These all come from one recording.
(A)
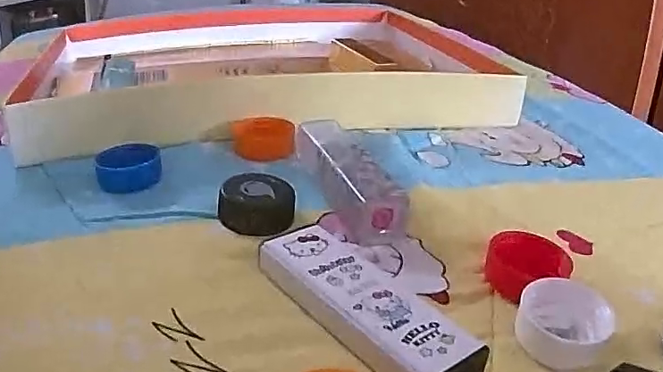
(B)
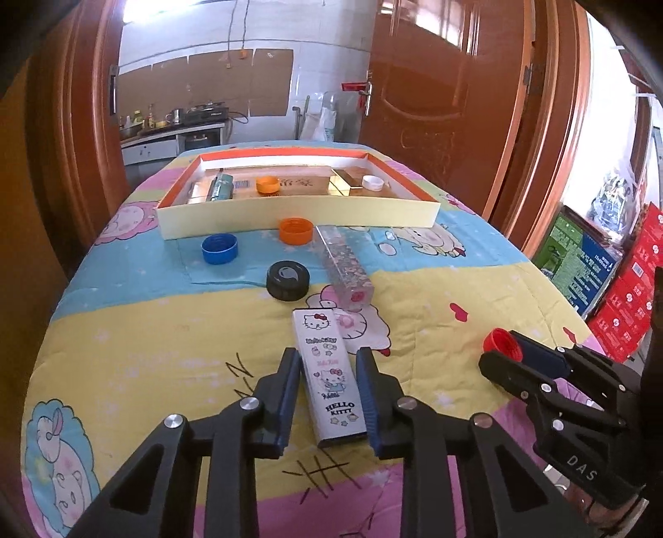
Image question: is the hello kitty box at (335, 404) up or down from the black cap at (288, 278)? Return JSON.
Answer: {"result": "down"}
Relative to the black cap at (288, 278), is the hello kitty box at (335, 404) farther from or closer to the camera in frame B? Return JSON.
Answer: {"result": "closer"}
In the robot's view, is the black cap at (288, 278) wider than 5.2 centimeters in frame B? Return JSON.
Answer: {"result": false}
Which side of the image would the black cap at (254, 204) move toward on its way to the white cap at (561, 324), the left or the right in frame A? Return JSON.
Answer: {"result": "right"}
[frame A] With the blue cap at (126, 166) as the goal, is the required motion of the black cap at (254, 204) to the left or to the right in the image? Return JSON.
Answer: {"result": "left"}
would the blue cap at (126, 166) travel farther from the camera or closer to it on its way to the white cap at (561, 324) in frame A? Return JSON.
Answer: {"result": "closer"}
